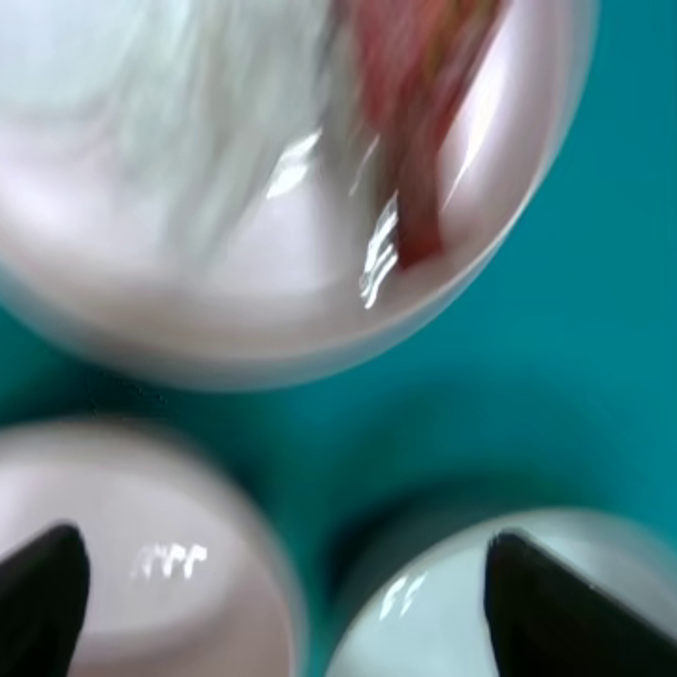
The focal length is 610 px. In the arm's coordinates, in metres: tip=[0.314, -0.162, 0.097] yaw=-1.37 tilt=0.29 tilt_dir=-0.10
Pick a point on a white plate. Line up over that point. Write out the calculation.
White plate: pixel (256, 326)
Where the gripper would land: (257, 385)
Gap right in the picture ~ -0.001 m
Gap up in the picture ~ 0.022 m
Picture right, in the arm's axes = (cos(yaw), sin(yaw)) = (cos(-1.37), sin(-1.37)) = (0.199, -0.980)
Picture up, in the arm's axes = (-sin(yaw), cos(yaw)) = (0.980, 0.199)
Move = gap right * picture right + gap up * picture up = -0.001 * (0.199, -0.980) + 0.022 * (0.980, 0.199) = (0.021, 0.005) m
New position = tip + move = (0.314, -0.162) + (0.021, 0.005) = (0.335, -0.157) m
Distance to move = sqrt(0.021**2 + 0.005**2) = 0.022 m
Lined up before moving (within 0.02 m)? 0.022 >= 0.02, so no
